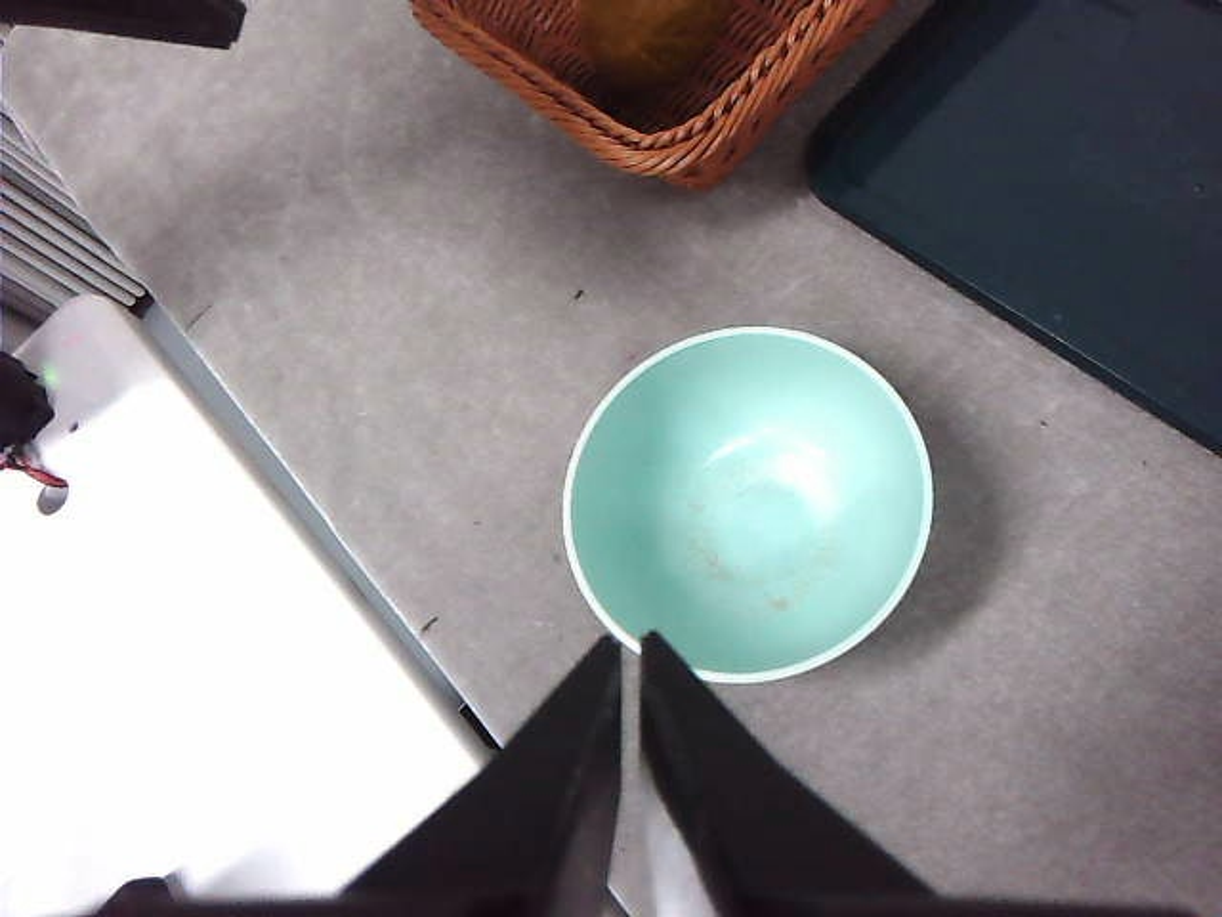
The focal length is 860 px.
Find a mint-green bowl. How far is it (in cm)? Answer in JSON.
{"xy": [749, 501], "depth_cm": 33.0}
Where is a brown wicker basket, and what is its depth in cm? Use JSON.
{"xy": [650, 86], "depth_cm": 39.1}
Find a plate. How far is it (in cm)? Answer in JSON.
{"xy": [1070, 172], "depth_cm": 33.5}
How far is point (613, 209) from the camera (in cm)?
39.7
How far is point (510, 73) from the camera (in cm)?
35.8
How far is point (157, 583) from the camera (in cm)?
39.7
